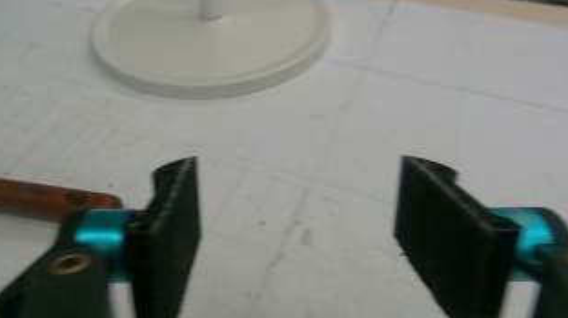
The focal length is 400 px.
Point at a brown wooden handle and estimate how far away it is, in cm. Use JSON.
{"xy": [37, 200], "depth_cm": 20.8}
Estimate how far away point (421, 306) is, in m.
0.181
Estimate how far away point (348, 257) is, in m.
0.199
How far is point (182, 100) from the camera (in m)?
0.288
